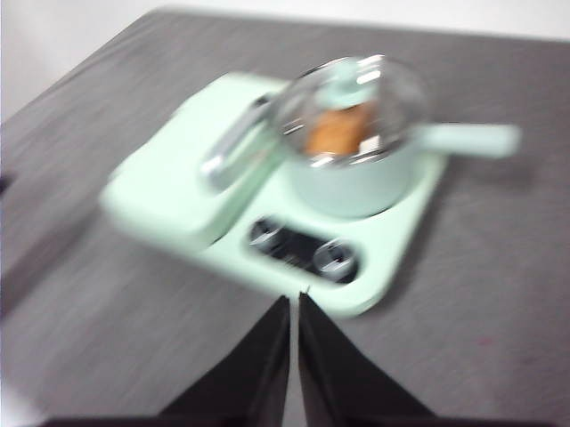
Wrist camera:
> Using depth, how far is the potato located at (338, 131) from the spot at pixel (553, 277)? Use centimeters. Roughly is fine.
26 cm
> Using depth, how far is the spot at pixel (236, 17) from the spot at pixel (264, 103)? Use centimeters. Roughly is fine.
55 cm
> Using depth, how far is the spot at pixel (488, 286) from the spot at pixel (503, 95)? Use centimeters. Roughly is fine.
32 cm
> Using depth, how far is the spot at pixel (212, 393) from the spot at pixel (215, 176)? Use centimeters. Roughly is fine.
37 cm
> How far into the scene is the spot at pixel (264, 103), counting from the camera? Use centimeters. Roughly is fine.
47 cm
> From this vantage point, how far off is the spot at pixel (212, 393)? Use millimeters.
72 mm
